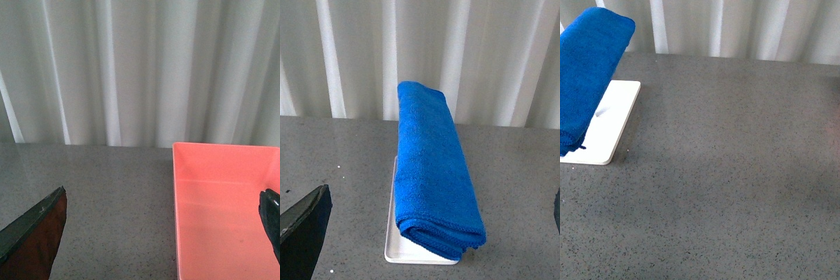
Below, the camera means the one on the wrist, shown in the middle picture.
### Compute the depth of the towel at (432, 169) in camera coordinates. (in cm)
I'd say 35.1 cm.

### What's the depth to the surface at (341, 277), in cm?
That's 36.4 cm.

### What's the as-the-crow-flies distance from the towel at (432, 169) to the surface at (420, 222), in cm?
My estimate is 8.1 cm.

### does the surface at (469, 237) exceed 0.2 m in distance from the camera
Yes.

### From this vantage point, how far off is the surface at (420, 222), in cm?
About 28.7 cm.

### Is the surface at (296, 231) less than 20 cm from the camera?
Yes.

